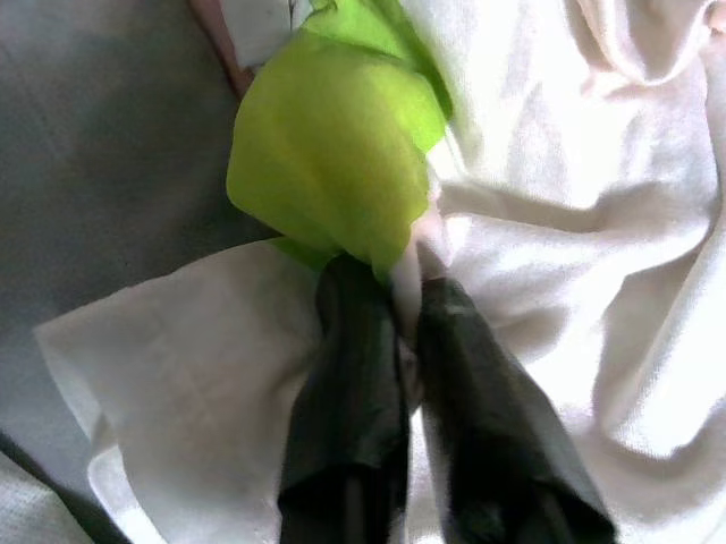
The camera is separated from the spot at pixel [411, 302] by eight centimetres.
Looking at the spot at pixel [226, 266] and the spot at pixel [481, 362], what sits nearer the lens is the spot at pixel [481, 362].
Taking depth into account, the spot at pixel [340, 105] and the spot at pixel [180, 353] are five centimetres apart.
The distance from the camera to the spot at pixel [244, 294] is nine centimetres.
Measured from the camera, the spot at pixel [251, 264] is ten centimetres away.
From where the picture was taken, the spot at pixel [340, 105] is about eight centimetres away.
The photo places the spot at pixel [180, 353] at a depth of nine centimetres.
